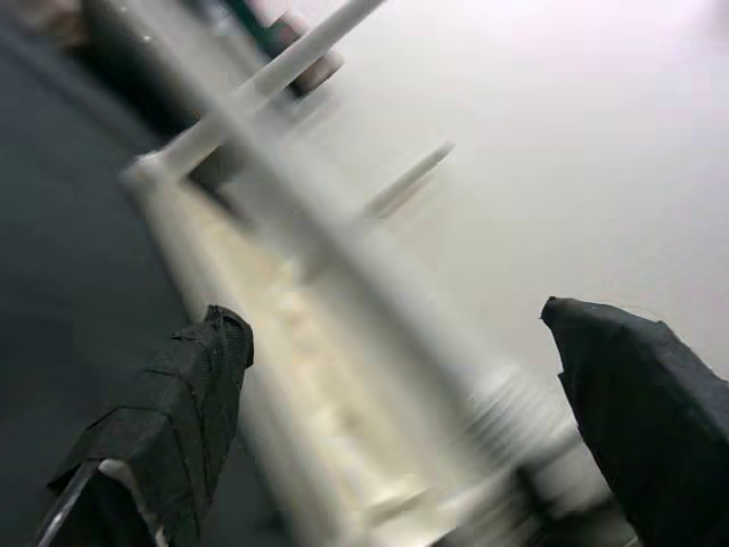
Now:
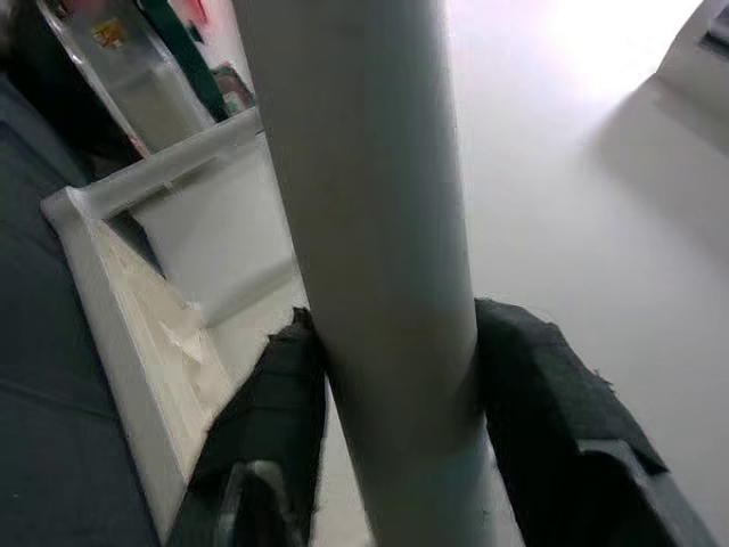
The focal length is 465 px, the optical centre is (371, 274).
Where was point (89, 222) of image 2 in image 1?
[164, 185]
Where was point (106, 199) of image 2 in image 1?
[178, 160]
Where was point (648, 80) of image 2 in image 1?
out of view
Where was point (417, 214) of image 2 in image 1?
moved
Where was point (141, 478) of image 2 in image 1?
[244, 426]
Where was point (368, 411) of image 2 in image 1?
on the gripper
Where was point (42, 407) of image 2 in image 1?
[131, 356]
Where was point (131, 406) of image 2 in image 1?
hidden
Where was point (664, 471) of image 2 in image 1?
on the gripper
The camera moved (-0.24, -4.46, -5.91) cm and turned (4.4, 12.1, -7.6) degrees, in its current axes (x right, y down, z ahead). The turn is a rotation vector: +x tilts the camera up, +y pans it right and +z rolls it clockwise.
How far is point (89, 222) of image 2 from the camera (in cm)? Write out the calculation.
Match in image 1: (164, 185)
Lens distortion: small
Corrected for the turn = (164, 185) rotated by (-4.4, -12.1, 7.6) degrees = (50, 176)
Shift in y = 176 - 222 = -46 px
Pixels from centre = 176 - 274 = -98 px
Depth = (focal length * move down - pixels from centre * move ahead) / shift = (465 * (-4.46) - (-98) * (-5.91)) / (-46) = (-2073.9 - 579.18) / (-46) = -2653.08 / (-46) = 57.7 cm
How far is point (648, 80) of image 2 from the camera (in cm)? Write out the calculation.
Match in image 1: out of view, so can't triangulate
Depth: about 117.9 cm
